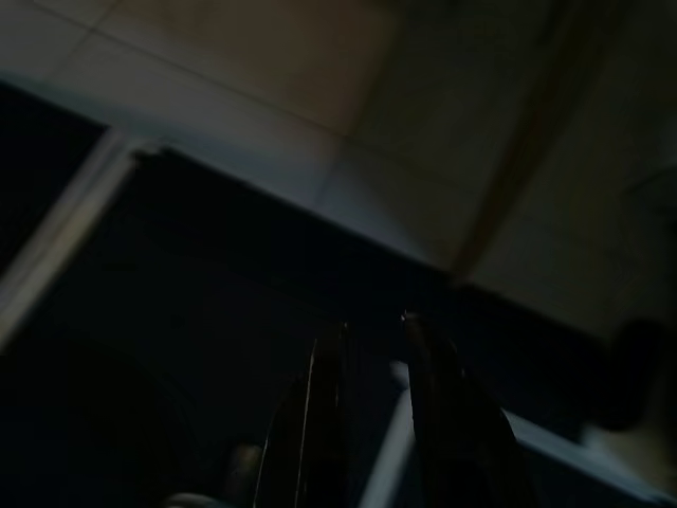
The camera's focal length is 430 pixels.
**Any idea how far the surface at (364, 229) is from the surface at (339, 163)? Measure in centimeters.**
The surface at (339, 163) lies at a distance from the surface at (364, 229) of about 14.2 cm.

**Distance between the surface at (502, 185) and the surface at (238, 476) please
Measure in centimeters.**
From the surface at (502, 185) to the surface at (238, 476) it is 50.7 cm.

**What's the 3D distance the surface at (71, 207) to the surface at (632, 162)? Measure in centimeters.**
The surface at (632, 162) lies at a distance from the surface at (71, 207) of about 104.1 cm.

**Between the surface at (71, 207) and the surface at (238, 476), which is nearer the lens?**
Between the surface at (71, 207) and the surface at (238, 476), the nearer to the camera turns out to be the surface at (238, 476).

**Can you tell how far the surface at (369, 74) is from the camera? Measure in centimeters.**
As far as I can tell, the surface at (369, 74) is 87.2 cm from the camera.

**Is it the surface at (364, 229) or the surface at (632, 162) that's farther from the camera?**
In this photo, of the surface at (364, 229) and the surface at (632, 162), the more distant one is the surface at (632, 162).

